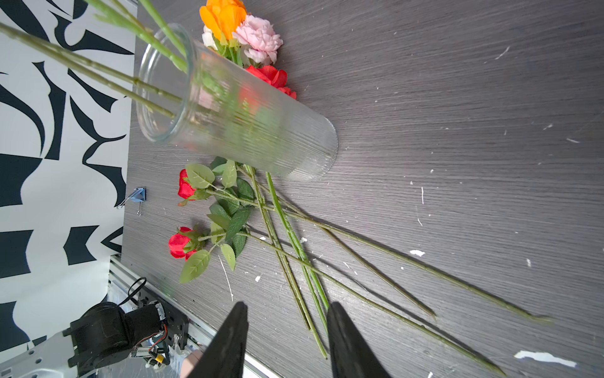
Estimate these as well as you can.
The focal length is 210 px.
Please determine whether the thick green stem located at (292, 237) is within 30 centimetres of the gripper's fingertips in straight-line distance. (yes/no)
Yes
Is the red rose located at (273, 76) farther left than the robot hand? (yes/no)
Yes
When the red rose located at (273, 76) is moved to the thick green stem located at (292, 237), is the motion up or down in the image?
Down
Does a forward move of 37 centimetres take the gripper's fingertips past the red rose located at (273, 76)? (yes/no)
Yes
